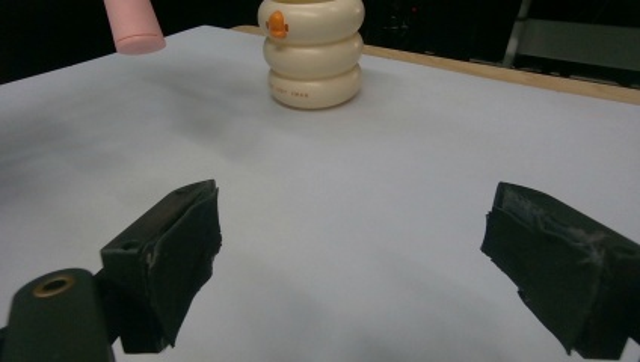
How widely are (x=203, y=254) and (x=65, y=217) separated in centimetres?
21.4

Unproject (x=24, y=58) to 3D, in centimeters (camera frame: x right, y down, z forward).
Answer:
(-49.5, -20.6, 54.8)

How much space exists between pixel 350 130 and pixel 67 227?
0.233 m

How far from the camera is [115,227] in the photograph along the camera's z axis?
0.223m

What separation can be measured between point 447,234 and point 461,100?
19.3cm

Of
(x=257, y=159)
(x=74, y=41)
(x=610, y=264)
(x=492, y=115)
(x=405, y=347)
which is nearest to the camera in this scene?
(x=610, y=264)

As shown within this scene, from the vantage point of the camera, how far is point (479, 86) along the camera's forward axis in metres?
0.364

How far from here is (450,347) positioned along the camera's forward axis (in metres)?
0.151

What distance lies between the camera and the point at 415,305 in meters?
0.168

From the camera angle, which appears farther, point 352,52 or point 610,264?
point 352,52

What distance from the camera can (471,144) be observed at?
0.911ft

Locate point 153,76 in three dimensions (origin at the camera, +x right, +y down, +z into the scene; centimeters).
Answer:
(-22.5, -14.1, 44.1)

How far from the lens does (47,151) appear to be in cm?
30.4

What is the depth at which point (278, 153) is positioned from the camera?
28.2 centimetres

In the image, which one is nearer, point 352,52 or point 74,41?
point 352,52

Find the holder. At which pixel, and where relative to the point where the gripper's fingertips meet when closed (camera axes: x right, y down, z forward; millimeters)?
[311,52], offset (-16, -124, 187)

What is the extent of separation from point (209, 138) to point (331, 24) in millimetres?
151

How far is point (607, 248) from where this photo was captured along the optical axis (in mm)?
61
